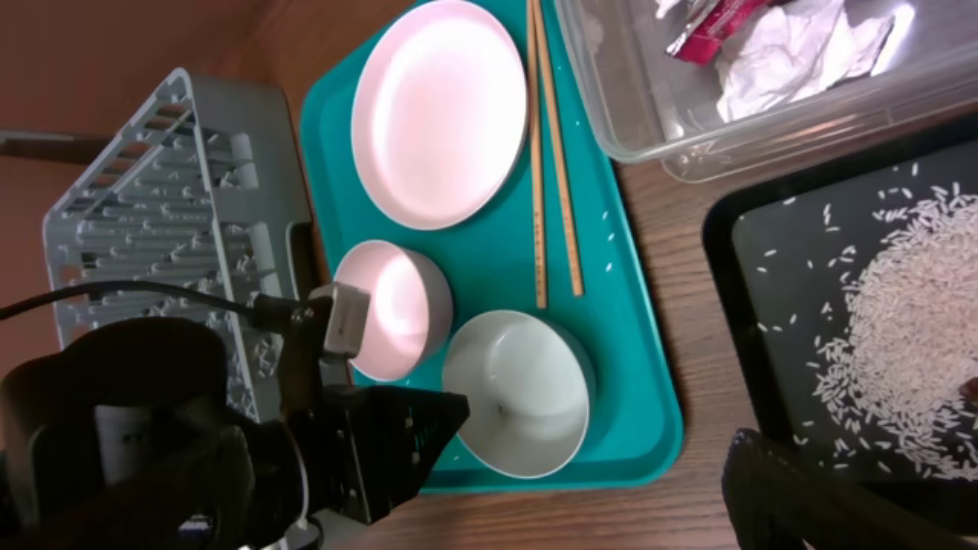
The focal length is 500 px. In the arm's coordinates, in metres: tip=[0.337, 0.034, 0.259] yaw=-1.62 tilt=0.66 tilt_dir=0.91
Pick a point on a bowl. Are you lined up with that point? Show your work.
Bowl: pixel (517, 365)
Going straight down, the gripper lands at: (710, 304)
Offset right in the image ≈ -0.140 m
Offset up in the image ≈ -0.060 m
Image right, in the arm's axes = (cos(yaw), sin(yaw)) = (cos(-1.62), sin(-1.62)) = (-0.049, -0.999)
Image up, in the arm's axes = (-sin(yaw), cos(yaw)) = (0.999, -0.049)
Move = offset right * image right + offset up * image up = -0.140 * (-0.049, -0.999) + (-0.060) * (0.999, -0.049) = (-0.053, 0.143) m
Goal = tip + move = (0.337, 0.034) + (-0.053, 0.143) = (0.284, 0.177) m
Length of the move = sqrt((-0.053)^2 + 0.143^2) = 0.153 m
Lined up (within 0.02 m)? 0.153 >= 0.02, so no
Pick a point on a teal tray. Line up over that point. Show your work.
Teal tray: pixel (480, 251)
Going straight down, the gripper lands at: (710, 304)
Offset right in the image ≈ -0.178 m
Offset up in the image ≈ 0.030 m
Image right, in the arm's axes = (cos(yaw), sin(yaw)) = (cos(-1.62), sin(-1.62)) = (-0.049, -0.999)
Image up, in the arm's axes = (-sin(yaw), cos(yaw)) = (0.999, -0.049)
Move = offset right * image right + offset up * image up = -0.178 * (-0.049, -0.999) + 0.030 * (0.999, -0.049) = (0.039, 0.176) m
Goal = tip + move = (0.337, 0.034) + (0.039, 0.176) = (0.376, 0.210) m
Length of the move = sqrt(0.039^2 + 0.176^2) = 0.180 m
Lined up already (within 0.02 m)? 0.180 >= 0.02, so no
